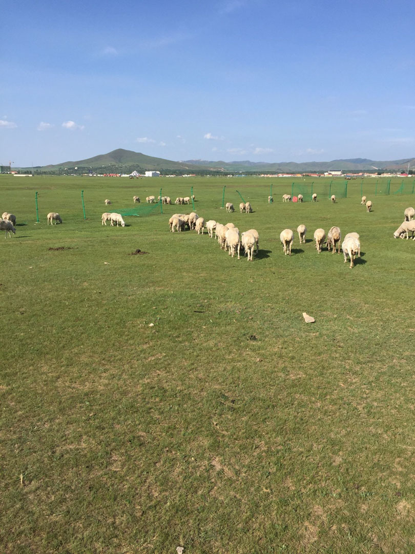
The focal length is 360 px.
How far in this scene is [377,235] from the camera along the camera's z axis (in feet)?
76.1

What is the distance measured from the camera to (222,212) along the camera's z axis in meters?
37.1

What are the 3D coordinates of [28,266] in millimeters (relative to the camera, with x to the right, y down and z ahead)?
(-7932, -443, 16078)

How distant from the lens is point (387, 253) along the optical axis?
18344mm

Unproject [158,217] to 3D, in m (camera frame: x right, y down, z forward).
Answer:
(-4.64, -5.66, 34.41)

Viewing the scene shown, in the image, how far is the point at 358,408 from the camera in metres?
6.44

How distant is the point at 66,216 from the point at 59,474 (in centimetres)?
3229

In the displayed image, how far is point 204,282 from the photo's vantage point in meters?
13.8

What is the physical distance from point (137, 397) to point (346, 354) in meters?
4.76

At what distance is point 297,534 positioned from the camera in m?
4.26

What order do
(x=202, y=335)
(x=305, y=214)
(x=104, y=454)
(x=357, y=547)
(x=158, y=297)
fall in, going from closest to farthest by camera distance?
(x=357, y=547), (x=104, y=454), (x=202, y=335), (x=158, y=297), (x=305, y=214)

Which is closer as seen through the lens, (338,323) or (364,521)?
(364,521)

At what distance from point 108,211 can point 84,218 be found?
529 cm

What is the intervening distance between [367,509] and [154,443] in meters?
3.04

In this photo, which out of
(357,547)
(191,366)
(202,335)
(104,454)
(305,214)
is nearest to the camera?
(357,547)

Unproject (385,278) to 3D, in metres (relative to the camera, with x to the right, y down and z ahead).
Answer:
(6.89, 0.07, 14.09)

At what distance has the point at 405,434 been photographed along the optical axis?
579cm

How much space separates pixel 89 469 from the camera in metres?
5.14

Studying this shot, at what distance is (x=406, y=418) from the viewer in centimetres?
617

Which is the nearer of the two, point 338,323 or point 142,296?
point 338,323

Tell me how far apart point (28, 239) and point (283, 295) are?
1770 centimetres

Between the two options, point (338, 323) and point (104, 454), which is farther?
point (338, 323)

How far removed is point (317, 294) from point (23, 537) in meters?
10.3
